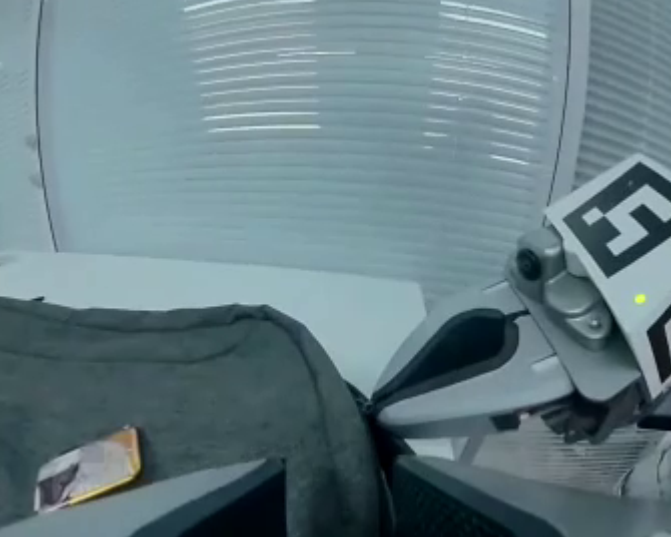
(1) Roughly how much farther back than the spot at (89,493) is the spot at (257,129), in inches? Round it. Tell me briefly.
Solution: By about 16 in.
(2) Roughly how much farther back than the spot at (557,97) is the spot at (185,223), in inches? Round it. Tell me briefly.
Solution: By about 7 in.
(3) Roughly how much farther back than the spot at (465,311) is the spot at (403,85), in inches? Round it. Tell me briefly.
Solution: By about 11 in.
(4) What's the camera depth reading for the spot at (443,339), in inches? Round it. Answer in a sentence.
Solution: I'd say 7 in.
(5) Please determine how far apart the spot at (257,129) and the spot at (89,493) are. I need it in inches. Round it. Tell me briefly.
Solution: Somewhere around 21 in.
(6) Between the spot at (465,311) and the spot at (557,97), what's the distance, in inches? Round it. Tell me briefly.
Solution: Around 19 in.
